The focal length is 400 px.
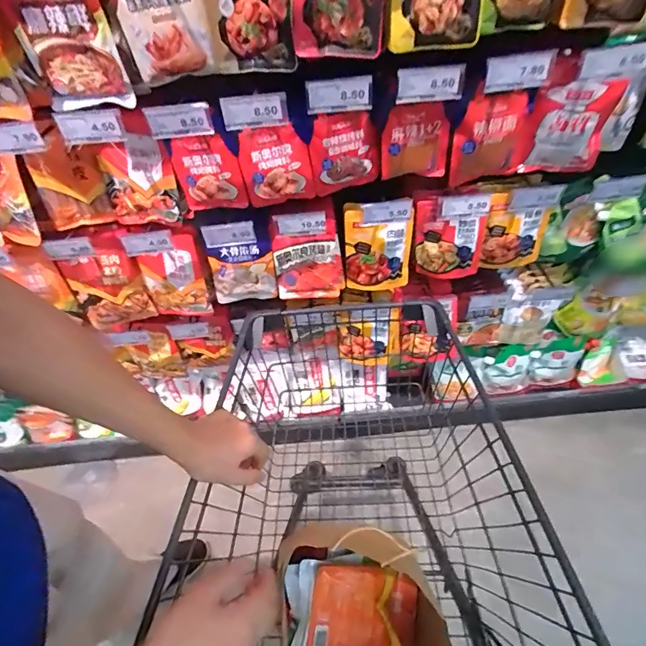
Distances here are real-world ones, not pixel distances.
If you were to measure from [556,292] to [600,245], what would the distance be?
14.8 centimetres

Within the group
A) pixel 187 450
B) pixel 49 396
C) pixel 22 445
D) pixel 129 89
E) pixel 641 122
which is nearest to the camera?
pixel 49 396

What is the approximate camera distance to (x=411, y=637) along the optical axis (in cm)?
69.7

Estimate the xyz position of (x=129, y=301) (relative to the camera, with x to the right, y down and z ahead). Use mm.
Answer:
(-453, -50, 934)

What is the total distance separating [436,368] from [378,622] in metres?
0.694

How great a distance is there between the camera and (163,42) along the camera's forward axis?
2.002ft

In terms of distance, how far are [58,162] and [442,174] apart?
0.766 m

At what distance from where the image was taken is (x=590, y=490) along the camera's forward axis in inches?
51.26

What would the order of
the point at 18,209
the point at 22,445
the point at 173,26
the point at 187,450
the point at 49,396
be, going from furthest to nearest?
the point at 22,445, the point at 18,209, the point at 173,26, the point at 187,450, the point at 49,396

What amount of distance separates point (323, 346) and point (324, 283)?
26.4 cm

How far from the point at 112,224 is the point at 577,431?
152.8cm

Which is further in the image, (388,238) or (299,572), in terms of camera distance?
(388,238)

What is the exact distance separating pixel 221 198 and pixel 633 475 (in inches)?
57.66

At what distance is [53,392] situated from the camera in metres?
0.371

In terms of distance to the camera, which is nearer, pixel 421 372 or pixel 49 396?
pixel 49 396

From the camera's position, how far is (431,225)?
89.2 cm

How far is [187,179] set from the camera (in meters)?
0.769

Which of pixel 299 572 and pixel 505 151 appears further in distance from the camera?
pixel 505 151

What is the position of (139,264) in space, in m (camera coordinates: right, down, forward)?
(-0.417, -0.134, 0.909)

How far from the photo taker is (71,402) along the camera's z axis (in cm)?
38.7

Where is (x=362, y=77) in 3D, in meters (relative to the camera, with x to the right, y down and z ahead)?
(0.059, -0.372, 0.607)

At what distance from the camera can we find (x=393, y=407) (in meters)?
1.226

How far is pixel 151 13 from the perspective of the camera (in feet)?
1.928
